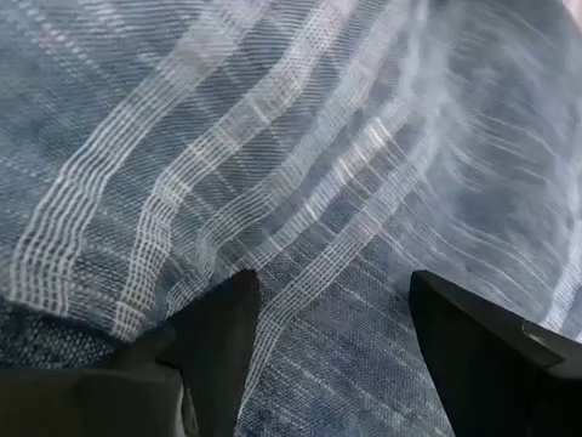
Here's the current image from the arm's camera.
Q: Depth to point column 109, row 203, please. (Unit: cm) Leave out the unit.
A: 8.6
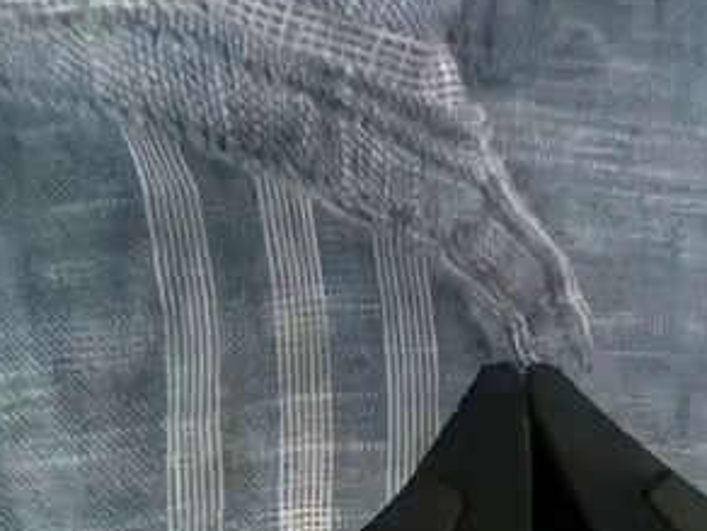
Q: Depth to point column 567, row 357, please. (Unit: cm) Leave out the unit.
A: 12.8
